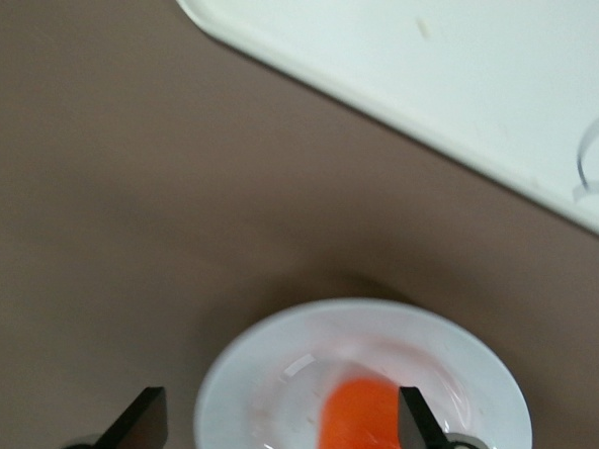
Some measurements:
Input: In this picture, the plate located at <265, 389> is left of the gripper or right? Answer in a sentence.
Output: With respect to the fingers, the plate located at <265, 389> is located on the left.
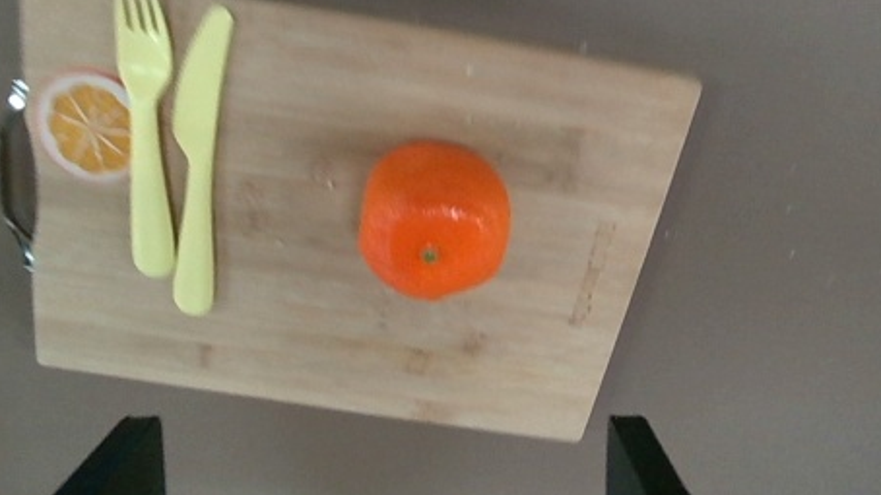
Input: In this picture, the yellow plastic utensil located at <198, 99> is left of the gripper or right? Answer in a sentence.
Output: With respect to the fingers, the yellow plastic utensil located at <198, 99> is located on the left.
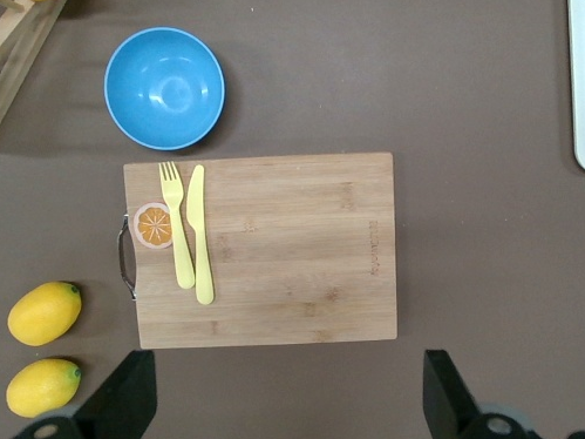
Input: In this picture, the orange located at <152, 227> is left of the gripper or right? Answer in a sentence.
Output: With respect to the fingers, the orange located at <152, 227> is located on the left.
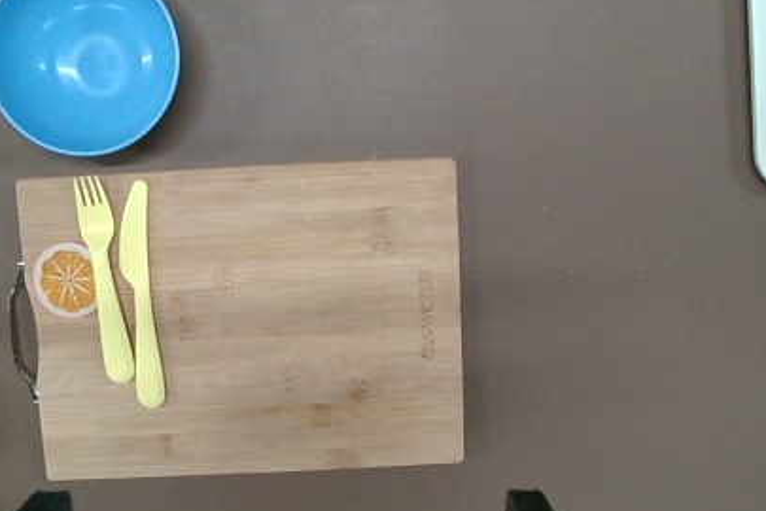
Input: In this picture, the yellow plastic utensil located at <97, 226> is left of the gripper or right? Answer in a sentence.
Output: With respect to the fingers, the yellow plastic utensil located at <97, 226> is located on the left.
